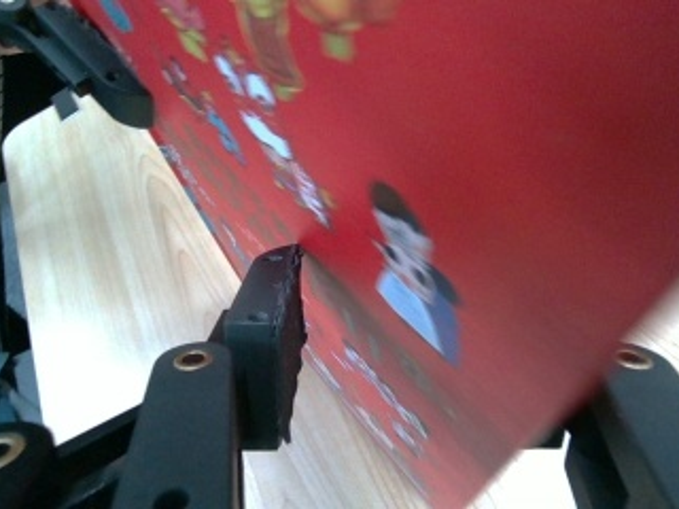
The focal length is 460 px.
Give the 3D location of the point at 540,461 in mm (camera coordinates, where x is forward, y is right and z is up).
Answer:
(225, 99, -102)

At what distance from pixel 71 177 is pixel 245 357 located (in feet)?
1.37

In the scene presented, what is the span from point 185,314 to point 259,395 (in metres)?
0.26

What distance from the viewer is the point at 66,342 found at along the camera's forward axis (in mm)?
327

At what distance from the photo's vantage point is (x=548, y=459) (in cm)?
22.5

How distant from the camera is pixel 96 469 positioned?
62 millimetres

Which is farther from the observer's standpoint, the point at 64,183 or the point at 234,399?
the point at 64,183

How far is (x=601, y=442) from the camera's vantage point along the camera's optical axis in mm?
66

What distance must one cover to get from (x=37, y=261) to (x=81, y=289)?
0.06m

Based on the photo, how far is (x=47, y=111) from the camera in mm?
473

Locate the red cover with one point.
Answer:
[535, 160]

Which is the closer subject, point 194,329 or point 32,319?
point 194,329

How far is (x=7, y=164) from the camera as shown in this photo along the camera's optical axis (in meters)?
0.45

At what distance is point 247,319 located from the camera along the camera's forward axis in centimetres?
7.4

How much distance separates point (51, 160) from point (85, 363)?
8.74 inches

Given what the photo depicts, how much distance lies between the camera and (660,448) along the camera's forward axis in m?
0.05

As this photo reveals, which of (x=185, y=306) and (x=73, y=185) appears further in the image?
(x=73, y=185)

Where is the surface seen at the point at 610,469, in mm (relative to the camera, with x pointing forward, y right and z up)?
(66, 39, -31)
